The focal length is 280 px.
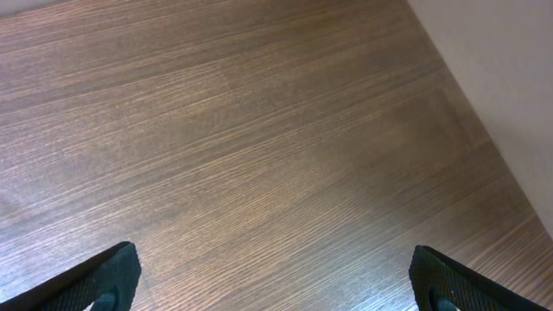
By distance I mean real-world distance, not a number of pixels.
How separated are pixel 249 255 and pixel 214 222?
52 millimetres

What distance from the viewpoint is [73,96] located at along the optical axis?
308 millimetres

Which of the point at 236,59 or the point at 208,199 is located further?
the point at 236,59

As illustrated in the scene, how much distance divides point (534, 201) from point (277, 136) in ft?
1.243

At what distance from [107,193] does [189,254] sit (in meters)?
0.107

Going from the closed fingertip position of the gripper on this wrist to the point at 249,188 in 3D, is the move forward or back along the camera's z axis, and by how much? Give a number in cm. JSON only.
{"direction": "forward", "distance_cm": 22.9}

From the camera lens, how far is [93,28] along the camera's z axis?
1.081 feet

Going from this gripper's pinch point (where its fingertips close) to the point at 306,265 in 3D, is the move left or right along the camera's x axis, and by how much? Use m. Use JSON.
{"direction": "right", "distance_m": 0.037}

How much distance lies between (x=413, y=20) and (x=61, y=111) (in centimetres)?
49.3

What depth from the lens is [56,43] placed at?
31.7 cm

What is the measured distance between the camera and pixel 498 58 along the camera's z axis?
362 mm

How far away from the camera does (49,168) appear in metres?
0.288

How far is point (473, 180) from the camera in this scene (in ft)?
1.270

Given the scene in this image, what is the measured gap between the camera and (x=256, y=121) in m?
0.344

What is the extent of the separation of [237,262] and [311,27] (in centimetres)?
32.1

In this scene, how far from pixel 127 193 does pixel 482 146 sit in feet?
1.555

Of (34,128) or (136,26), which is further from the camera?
(136,26)

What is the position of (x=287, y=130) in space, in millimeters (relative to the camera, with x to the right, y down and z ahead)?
(17, -30, 349)

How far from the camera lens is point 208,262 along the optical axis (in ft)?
0.978

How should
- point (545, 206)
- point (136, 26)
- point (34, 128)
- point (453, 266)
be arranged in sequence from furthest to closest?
point (545, 206) → point (136, 26) → point (34, 128) → point (453, 266)

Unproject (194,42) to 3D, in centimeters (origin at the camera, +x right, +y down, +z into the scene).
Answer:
(-9.9, -14.0, 35.1)

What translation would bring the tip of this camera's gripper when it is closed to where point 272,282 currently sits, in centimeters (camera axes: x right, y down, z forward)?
(-0.1, 10.6, 21.1)

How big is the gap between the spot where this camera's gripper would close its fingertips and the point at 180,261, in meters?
0.234

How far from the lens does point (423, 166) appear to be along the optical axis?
37.6 centimetres

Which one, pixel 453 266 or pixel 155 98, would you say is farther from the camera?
pixel 155 98

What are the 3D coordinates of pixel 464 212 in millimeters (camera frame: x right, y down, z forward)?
(255, 78, 372)

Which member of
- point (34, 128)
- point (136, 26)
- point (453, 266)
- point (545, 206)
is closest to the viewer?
point (453, 266)
